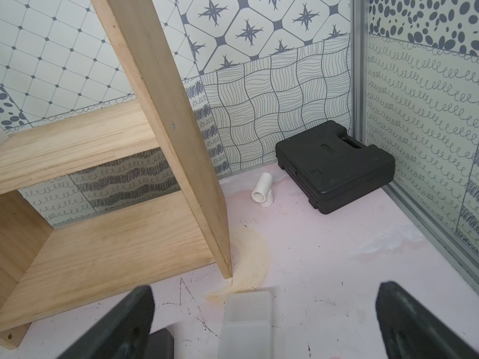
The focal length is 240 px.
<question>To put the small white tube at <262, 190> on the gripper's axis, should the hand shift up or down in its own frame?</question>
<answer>down</answer>
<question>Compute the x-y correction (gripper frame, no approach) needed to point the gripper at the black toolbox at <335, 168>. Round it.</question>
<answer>right: 15cm, then down: 16cm</answer>
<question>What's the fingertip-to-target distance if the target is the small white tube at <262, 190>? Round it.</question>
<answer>43cm</answer>
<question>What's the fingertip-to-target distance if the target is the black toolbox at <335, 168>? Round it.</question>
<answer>45cm</answer>
